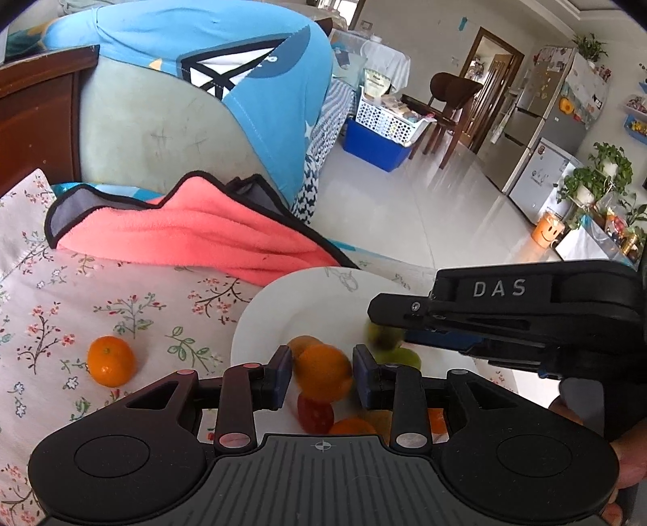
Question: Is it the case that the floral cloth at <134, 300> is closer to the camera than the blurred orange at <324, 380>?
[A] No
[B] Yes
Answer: A

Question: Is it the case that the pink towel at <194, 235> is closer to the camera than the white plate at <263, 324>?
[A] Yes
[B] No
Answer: B

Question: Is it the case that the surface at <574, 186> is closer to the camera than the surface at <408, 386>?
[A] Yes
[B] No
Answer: B

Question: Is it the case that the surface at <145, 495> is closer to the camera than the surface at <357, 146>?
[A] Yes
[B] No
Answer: A

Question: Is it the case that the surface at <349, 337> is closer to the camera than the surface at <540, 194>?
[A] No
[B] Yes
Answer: B

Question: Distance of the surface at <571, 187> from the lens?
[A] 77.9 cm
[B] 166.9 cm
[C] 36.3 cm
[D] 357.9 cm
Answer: B

